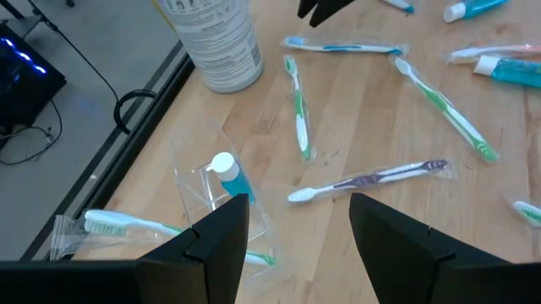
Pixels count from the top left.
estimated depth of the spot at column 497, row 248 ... 0.260 m
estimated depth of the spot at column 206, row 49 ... 0.367 m
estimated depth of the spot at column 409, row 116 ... 0.353 m
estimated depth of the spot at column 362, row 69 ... 0.409 m
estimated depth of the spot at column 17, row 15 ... 2.413 m
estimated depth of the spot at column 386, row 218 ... 0.080 m
